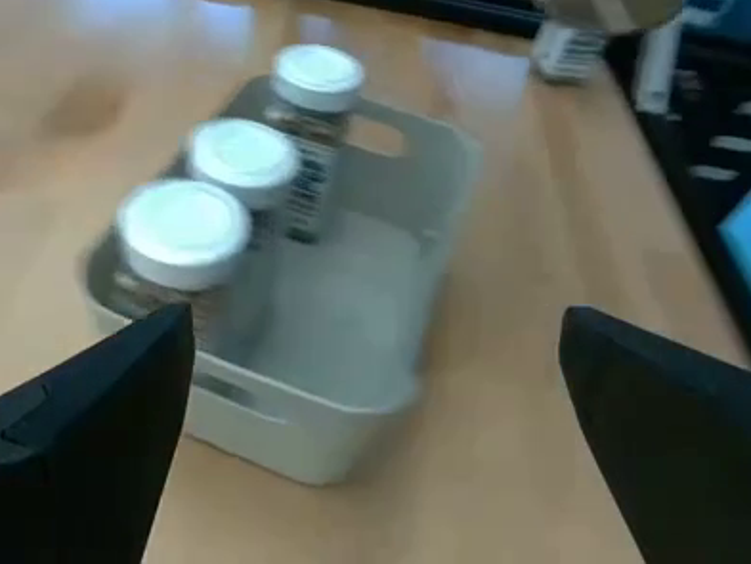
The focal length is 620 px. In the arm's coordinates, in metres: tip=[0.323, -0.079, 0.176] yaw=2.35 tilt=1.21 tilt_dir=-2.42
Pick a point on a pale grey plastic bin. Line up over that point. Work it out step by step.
Pale grey plastic bin: at (293, 404)
Going straight down, the gripper lands: below the image
Offset right in the image ≈ 0.002 m
Offset up in the image ≈ 0.057 m
Image right, in the arm's axes = (cos(yaw), sin(yaw)) = (cos(2.35), sin(2.35)) = (-0.703, 0.711)
Image up, in the arm's axes = (-sin(yaw), cos(yaw)) = (-0.711, -0.703)
Move = offset right × image right + offset up × image up = 0.002 × (-0.703, 0.711) + 0.057 × (-0.711, -0.703) = (-0.042, -0.039) m
Target = tip + move = (0.323, -0.079) + (-0.042, -0.039) = (0.281, -0.118) m
Length of the move = √((-0.042)² + (-0.039)²) = 0.057 m
Lined up before the move (within 0.02 m)? 0.057 ≥ 0.02, so no
